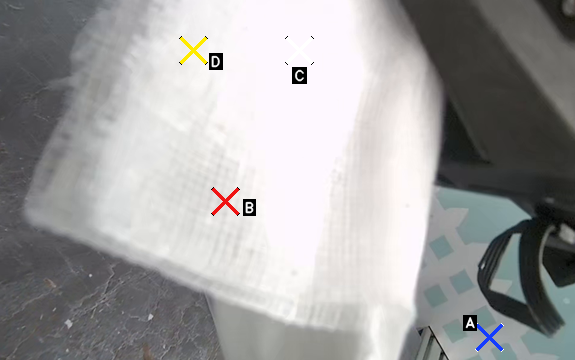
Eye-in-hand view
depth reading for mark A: 23.9 inches
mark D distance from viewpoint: 2.2 inches
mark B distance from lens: 2.3 inches
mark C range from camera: 2.4 inches
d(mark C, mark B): 1.0 inches
